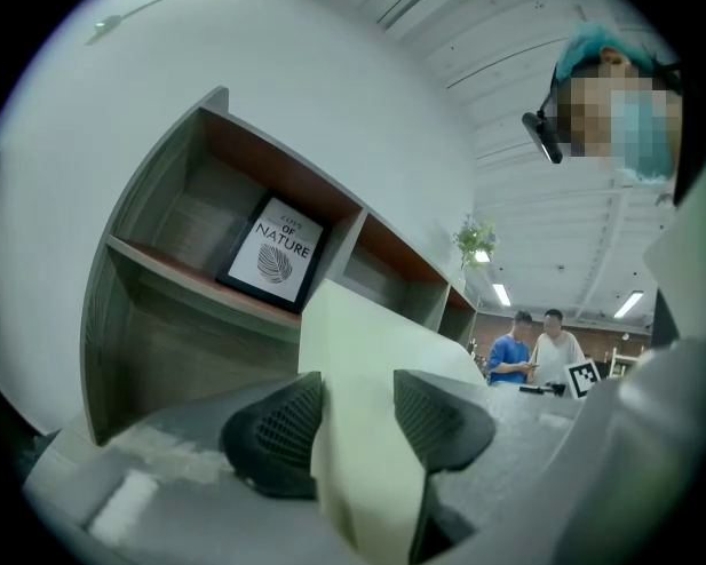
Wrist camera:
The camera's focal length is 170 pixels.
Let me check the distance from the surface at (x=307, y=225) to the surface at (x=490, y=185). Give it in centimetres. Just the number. 216.0
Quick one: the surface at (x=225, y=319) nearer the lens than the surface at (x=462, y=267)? Yep
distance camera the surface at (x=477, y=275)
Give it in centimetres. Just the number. 305.4
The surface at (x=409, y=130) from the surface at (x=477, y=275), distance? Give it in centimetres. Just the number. 345.5
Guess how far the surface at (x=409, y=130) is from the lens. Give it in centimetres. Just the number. 53.3
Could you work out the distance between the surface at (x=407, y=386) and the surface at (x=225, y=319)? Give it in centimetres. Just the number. 31.9
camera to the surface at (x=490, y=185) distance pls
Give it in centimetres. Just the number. 144.1
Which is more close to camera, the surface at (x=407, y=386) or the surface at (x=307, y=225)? surface at (x=407, y=386)
